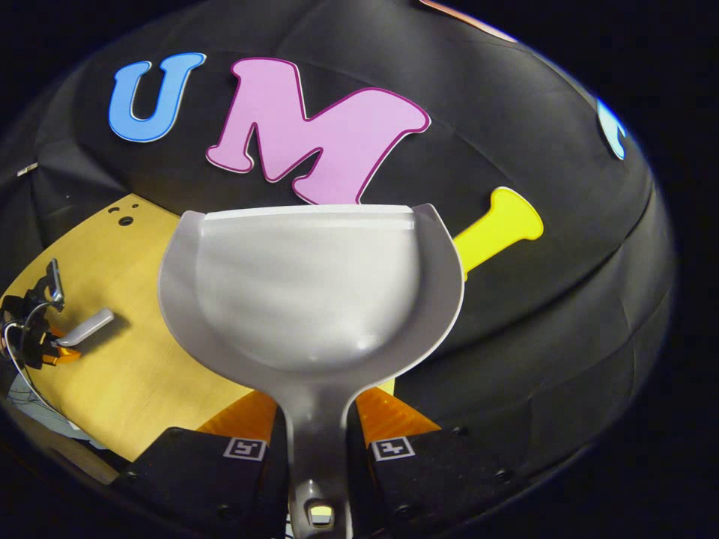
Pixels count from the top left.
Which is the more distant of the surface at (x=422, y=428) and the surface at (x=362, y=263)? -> surface at (x=362, y=263)
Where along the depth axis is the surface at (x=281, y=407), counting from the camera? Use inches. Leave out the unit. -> 3.6
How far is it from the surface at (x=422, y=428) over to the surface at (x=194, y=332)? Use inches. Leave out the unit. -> 5.5
